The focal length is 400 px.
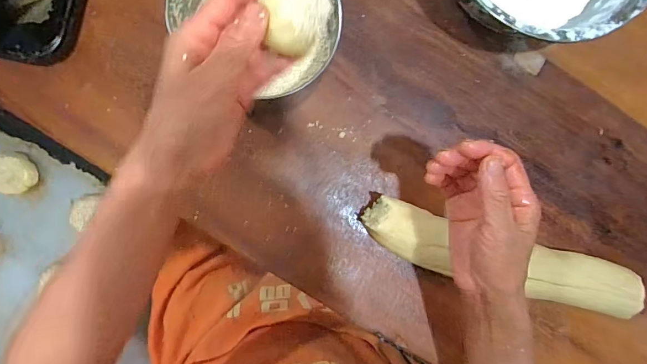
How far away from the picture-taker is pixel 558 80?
0.439m

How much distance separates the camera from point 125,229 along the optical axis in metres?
0.252

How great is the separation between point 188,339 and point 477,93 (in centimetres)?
45.7

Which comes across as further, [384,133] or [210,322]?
[210,322]

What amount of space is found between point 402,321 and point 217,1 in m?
0.347

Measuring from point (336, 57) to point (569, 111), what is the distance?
0.863ft

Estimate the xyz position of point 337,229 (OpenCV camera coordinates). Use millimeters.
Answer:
(14, 49, 413)

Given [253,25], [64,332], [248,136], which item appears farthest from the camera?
[248,136]

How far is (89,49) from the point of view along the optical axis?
392 millimetres

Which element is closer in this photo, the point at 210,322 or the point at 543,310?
the point at 543,310

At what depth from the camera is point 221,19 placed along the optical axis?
23.7 centimetres

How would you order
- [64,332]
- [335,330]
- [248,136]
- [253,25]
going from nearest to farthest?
[253,25] < [64,332] < [248,136] < [335,330]

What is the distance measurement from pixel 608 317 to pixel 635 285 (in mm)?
51

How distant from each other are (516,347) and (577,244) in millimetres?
183

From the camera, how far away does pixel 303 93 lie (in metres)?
0.405

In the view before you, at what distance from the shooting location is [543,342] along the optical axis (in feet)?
1.480

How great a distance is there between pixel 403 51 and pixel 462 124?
101 millimetres

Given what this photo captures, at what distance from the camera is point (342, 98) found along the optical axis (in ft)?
1.350

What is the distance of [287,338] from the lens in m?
0.475

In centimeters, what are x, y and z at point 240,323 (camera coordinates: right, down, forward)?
(-10.4, 17.6, 49.5)

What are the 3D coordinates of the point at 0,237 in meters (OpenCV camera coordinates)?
(-0.438, 0.075, 0.547)

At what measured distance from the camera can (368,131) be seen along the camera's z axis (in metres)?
0.416
